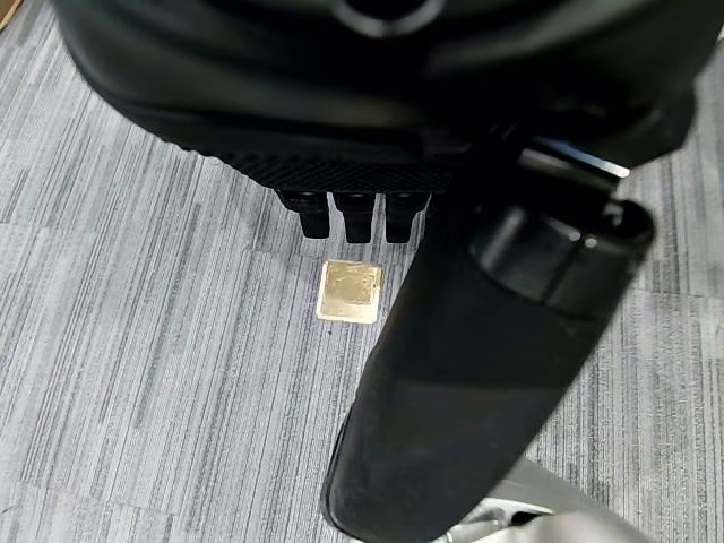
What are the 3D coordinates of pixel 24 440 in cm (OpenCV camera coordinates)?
(-65.6, 28.3, 61.5)

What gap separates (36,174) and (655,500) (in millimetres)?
1360

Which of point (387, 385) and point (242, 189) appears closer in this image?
point (387, 385)

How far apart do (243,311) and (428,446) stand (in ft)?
2.098

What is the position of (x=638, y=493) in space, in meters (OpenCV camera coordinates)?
(0.415, 0.332, 0.546)

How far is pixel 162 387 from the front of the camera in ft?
2.043

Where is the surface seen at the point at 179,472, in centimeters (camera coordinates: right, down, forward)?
(-34.7, 32.1, 59.0)

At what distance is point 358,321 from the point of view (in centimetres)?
63.4

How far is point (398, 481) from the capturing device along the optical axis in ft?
0.263

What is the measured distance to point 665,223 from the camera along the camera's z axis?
64.5 cm

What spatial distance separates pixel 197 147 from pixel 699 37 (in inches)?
2.89

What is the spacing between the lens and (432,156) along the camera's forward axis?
56 millimetres

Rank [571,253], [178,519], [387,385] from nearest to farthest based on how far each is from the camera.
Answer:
1. [571,253]
2. [387,385]
3. [178,519]

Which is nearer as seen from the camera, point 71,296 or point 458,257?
point 458,257

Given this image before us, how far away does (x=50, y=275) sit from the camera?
685mm

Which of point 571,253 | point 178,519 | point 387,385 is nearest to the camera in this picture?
point 571,253

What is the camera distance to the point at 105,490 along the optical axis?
0.589m

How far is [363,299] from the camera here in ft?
2.112

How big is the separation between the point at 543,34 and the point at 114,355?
80.8 cm

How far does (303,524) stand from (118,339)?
1.568 ft

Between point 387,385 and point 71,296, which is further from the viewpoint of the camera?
point 71,296

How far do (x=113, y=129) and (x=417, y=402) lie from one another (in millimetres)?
1001

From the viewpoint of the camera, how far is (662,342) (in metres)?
0.598
